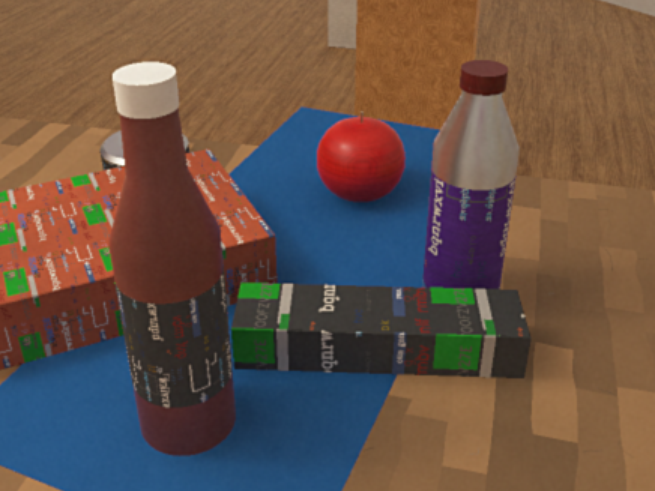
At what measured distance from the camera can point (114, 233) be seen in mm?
399

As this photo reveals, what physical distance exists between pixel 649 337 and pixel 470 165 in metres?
0.187

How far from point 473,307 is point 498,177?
3.50 inches

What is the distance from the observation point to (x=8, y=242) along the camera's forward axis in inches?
22.10

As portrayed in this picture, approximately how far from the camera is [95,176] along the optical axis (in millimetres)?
645

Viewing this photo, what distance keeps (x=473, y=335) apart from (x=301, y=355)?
0.114m

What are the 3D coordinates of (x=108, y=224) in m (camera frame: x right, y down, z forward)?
(-0.166, -0.016, 0.582)

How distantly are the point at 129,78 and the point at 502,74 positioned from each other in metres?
0.242

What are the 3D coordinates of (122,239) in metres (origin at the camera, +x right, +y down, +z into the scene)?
(-0.105, -0.003, 0.393)

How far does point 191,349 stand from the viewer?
42.5 centimetres

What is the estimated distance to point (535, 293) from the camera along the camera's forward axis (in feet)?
1.974

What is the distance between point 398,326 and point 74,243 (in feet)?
0.796

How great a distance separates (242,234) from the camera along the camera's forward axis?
57.0 cm

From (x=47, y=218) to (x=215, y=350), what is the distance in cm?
22.9

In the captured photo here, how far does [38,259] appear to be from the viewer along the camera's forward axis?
0.544 meters

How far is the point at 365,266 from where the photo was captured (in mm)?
630

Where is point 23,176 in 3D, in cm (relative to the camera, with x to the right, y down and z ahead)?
(-30.3, -6.9, 75.7)

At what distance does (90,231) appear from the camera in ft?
1.881
